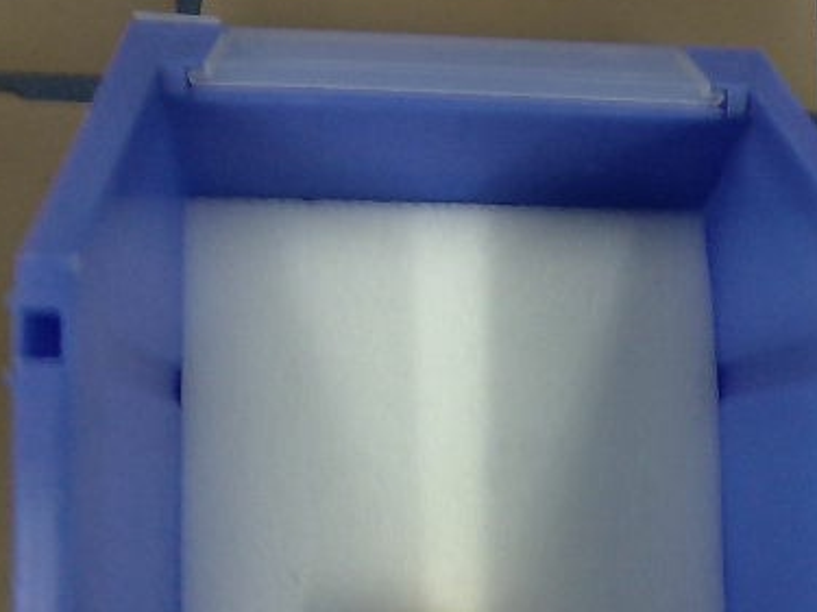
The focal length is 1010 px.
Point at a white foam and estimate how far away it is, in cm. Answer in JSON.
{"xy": [452, 406], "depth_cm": 32.7}
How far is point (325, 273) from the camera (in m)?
0.325
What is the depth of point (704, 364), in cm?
33.8
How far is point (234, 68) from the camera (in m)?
0.290
